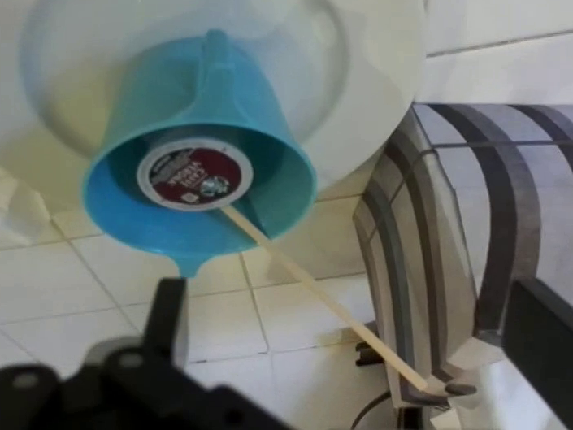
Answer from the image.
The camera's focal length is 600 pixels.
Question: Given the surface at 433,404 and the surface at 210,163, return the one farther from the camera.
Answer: The surface at 433,404.

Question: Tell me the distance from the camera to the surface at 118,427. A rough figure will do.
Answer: Roughly 11 centimetres.

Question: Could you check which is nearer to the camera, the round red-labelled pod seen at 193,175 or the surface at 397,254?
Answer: The round red-labelled pod seen at 193,175.

